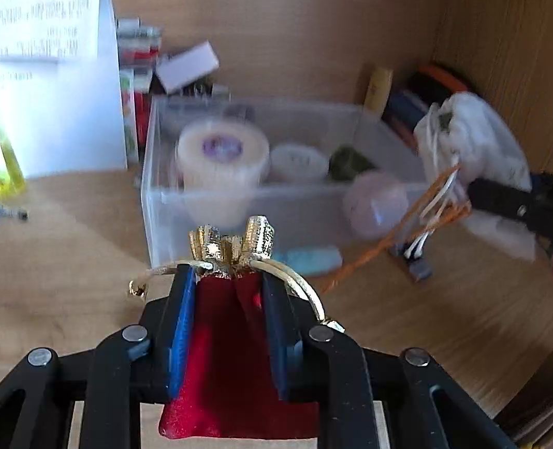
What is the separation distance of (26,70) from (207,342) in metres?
0.299

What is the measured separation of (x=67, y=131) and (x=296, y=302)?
302mm

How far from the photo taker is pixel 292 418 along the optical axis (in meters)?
0.092

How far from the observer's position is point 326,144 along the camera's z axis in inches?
15.45

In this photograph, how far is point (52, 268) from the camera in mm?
213

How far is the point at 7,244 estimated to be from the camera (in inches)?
8.39

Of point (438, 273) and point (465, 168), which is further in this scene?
point (438, 273)

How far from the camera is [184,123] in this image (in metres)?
0.324

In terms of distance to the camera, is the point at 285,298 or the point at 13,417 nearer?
the point at 13,417

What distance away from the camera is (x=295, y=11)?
383 mm

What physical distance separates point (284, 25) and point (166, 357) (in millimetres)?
455

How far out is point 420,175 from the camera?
0.289 m

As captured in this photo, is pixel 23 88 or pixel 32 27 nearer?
pixel 32 27

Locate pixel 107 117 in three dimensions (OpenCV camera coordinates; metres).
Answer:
(-0.168, -0.107, 0.274)

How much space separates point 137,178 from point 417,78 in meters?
0.481

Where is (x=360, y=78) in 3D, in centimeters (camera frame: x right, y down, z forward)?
(15.5, -24.8, 50.2)

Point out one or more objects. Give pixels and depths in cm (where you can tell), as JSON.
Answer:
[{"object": "orange cord", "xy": [400, 226]}, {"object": "teal tube", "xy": [307, 260], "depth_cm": 26.0}, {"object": "pink round case", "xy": [377, 203], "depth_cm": 26.1}, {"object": "white pouch", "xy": [473, 138], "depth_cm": 14.8}, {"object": "clear plastic bin", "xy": [281, 211]}, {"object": "red velvet pouch", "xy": [229, 356], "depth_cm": 10.3}]

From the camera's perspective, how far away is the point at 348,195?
24.1cm
